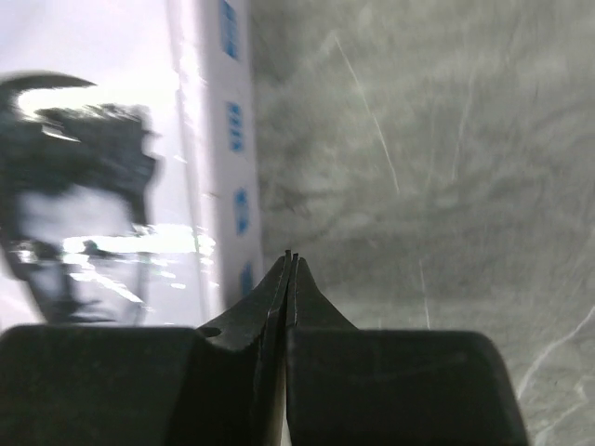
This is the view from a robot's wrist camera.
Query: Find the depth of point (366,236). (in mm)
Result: 164 millimetres or so.
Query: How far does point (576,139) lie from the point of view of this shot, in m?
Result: I'd estimate 0.145 metres.
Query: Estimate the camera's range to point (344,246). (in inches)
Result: Depth: 6.5 inches.
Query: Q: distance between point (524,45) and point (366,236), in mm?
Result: Around 96 millimetres, point to point.
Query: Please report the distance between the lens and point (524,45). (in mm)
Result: Roughly 137 millimetres.
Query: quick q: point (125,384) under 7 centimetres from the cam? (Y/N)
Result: Y
